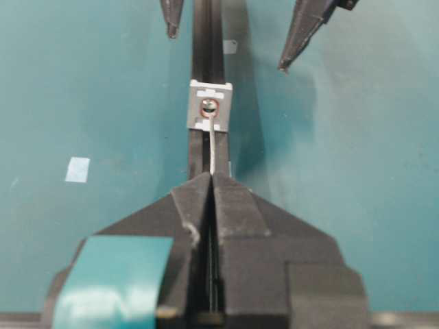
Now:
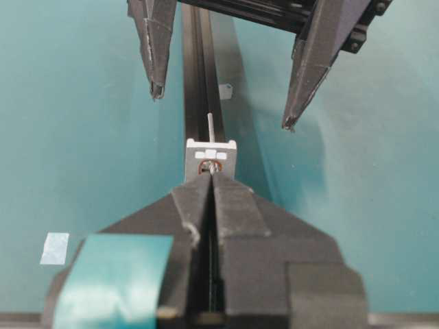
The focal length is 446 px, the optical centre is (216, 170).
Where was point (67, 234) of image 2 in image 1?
[88, 159]
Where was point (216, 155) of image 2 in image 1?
[215, 95]
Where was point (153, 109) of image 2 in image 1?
[165, 57]
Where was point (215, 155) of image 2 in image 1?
[213, 95]
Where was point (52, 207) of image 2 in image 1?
[74, 137]
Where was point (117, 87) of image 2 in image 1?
[133, 36]
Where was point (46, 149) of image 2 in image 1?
[69, 88]
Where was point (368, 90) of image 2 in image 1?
[363, 48]
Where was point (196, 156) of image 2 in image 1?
[197, 94]
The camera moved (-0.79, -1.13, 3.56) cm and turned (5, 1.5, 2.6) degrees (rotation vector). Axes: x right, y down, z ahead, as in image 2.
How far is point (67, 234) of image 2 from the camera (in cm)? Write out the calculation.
Same point in image 1: (88, 159)
Lens distortion: small
Corrected for the turn = (88, 159) rotated by (-5, -1.5, -2.6) degrees = (75, 204)
Shift in y = 204 - 234 = -30 px
Pixels from centre = 204 - 170 = 34 px
Depth = (focal length · move down - pixels from centre · move ahead) / shift = (446 · (-1.13) - 34 · 3.56) / (-30) = (-503.98 - 121.04) / (-30) = -625.02 / (-30) = 20.8 cm
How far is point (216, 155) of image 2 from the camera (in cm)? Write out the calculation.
Same point in image 1: (215, 95)
Lens distortion: small
Corrected for the turn = (215, 95) rotated by (-5, -1.5, -2.6) degrees = (201, 135)
Shift in y = 135 - 155 = -20 px
Pixels from centre = 135 - 170 = -35 px
Depth = (focal length · move down - pixels from centre · move ahead) / shift = (446 · (-1.13) - (-35) · 3.56) / (-20) = (-503.98 - (-124.6)) / (-20) = -379.38 / (-20) = 19.0 cm
